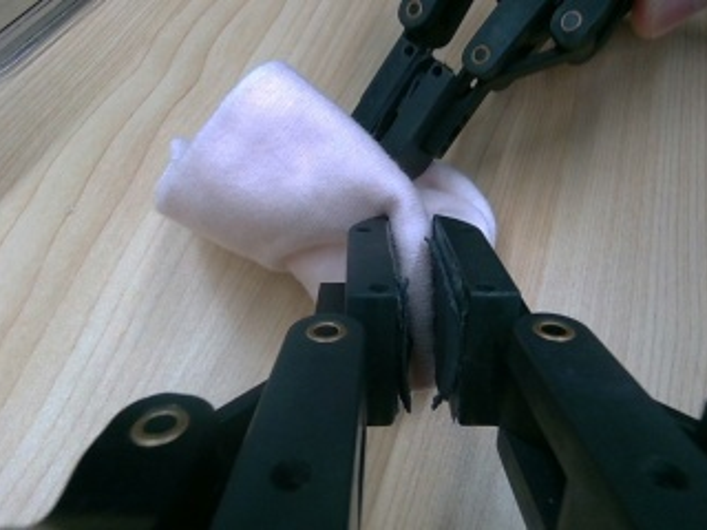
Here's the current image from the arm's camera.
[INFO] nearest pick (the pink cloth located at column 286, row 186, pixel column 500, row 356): Pixel column 500, row 356
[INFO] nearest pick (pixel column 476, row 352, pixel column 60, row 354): Pixel column 476, row 352
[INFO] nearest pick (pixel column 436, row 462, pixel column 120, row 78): Pixel column 436, row 462
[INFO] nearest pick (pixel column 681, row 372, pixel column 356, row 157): Pixel column 356, row 157
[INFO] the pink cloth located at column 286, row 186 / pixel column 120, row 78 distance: 144 mm
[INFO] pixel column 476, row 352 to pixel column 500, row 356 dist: 4 mm
